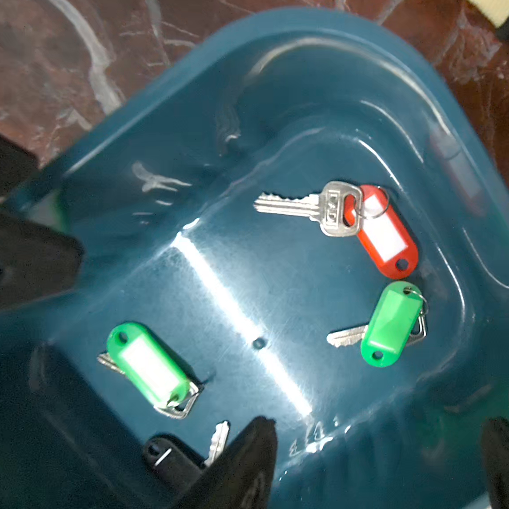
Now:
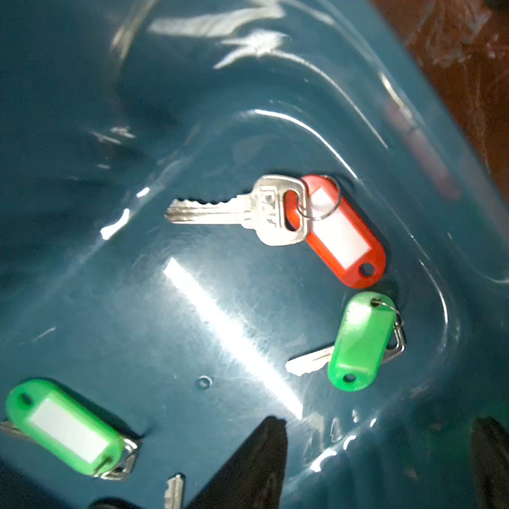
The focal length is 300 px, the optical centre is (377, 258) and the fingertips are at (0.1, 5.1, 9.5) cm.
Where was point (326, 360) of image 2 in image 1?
[360, 337]
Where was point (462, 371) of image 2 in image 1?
[474, 361]
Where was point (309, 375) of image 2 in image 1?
[344, 348]
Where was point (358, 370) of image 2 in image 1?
[385, 349]
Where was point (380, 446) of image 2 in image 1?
[399, 419]
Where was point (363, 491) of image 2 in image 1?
[382, 460]
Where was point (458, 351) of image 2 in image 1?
[471, 342]
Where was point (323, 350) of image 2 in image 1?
[359, 328]
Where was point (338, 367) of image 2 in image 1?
[369, 344]
